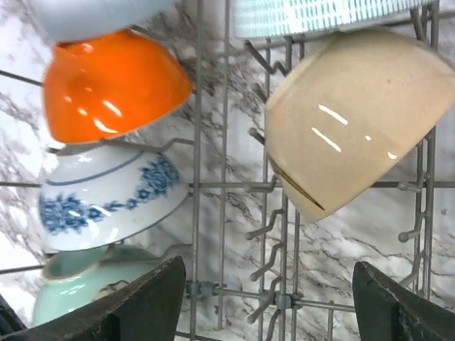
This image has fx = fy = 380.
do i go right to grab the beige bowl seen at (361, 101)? Yes.
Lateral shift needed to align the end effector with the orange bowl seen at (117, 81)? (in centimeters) Left: 10.6 cm.
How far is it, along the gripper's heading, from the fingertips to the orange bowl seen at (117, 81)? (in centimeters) 16.0 cm.
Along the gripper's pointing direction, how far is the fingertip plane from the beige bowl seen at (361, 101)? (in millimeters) 67 mm.
